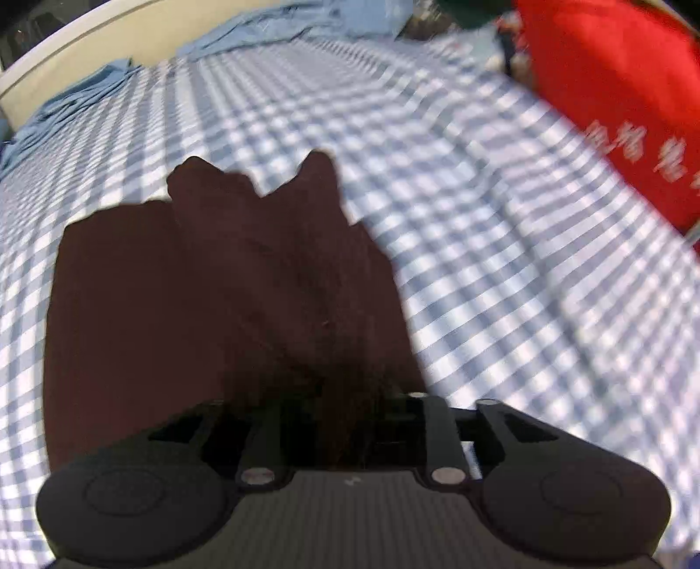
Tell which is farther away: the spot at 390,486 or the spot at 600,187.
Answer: Depth comparison of the spot at 390,486 and the spot at 600,187: the farther is the spot at 600,187.
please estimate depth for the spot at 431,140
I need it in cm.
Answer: From the viewpoint of this photo, the spot at 431,140 is 34.6 centimetres away.
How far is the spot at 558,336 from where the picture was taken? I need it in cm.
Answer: The picture puts the spot at 558,336 at a depth of 21.4 centimetres.
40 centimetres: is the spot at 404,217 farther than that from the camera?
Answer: no
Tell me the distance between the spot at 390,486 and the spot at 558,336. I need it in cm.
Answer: Taking depth into account, the spot at 390,486 and the spot at 558,336 are 21.8 centimetres apart.
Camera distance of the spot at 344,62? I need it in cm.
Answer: In camera coordinates, the spot at 344,62 has a depth of 50.6 centimetres.
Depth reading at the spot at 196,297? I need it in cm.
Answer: From the viewpoint of this photo, the spot at 196,297 is 20.8 centimetres away.
